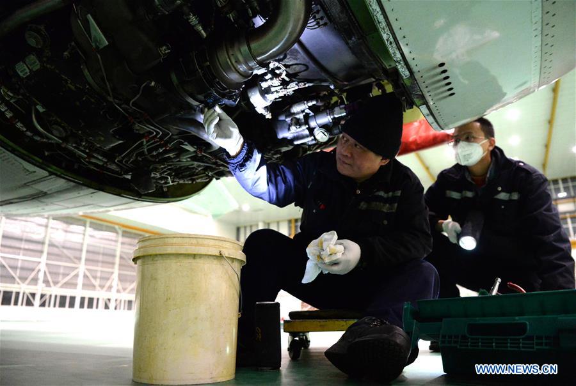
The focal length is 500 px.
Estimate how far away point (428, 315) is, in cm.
113.9
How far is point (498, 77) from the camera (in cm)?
127.8
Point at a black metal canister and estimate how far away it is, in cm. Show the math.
Pixel: (267, 335)
Opposite edges: (266, 301), (269, 369)
Span in the image = sqrt((269 - 266)^2 + (369 - 301)^2) = 68 px
True span ≈ 16.9 cm
Distance from the camera = focal length * true span / span in the image = 500 * 16.9 / 68 = 124.3 cm
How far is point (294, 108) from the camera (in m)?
1.706
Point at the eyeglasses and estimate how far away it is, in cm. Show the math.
Pixel: (464, 138)
Opposite edges: (448, 142), (485, 137)
Span in the image = sqrt((485 - 448)^2 + (142 - 137)^2) = 37 px
True span ≈ 14.7 cm
Distance from the camera = focal length * true span / span in the image = 500 * 14.7 / 37 = 198.6 cm
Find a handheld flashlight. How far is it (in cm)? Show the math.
Pixel: (472, 230)
Opposite edges: (465, 248), (478, 210)
Span in the image = sqrt((478 - 465)^2 + (248 - 210)^2) = 40 px
True span ≈ 15.3 cm
Distance from the camera = focal length * true span / span in the image = 500 * 15.3 / 40 = 191.2 cm
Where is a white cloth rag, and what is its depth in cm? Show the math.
Pixel: (321, 254)
Opposite edges: (302, 282), (335, 232)
Span in the image = sqrt((335 - 302)^2 + (282 - 232)^2) = 60 px
True span ≈ 15.6 cm
Distance from the camera = focal length * true span / span in the image = 500 * 15.6 / 60 = 130.0 cm
